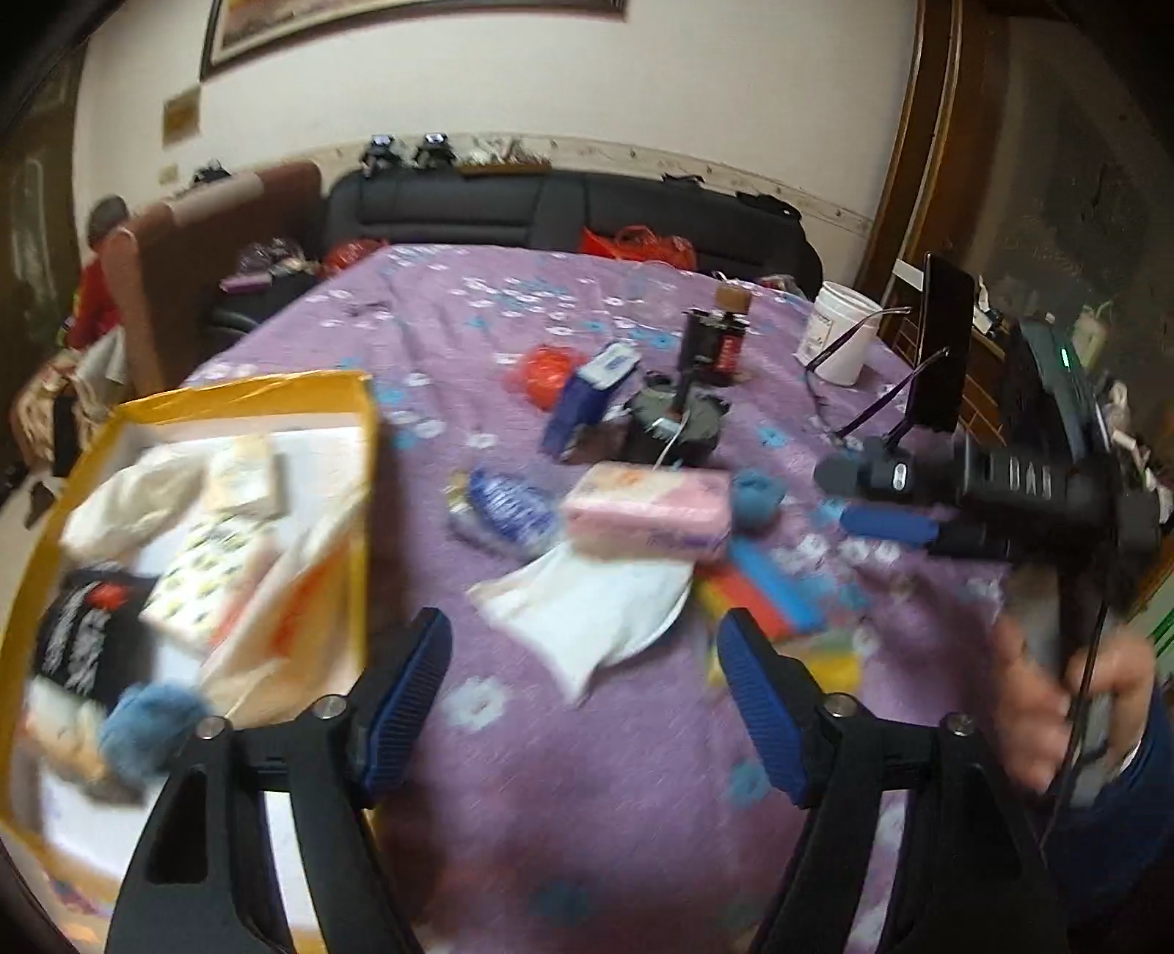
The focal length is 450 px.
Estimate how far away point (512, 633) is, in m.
0.205
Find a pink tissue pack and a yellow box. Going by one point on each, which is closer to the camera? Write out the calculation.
Pink tissue pack: pixel (648, 505), depth: about 20.1 cm
Yellow box: pixel (257, 390), depth: about 25.6 cm
Comparison: 20.1 < 25.6
Answer: pink tissue pack
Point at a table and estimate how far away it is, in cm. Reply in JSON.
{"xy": [588, 845], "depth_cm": 13.7}
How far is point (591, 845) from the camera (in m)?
0.137
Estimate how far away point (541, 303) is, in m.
0.506
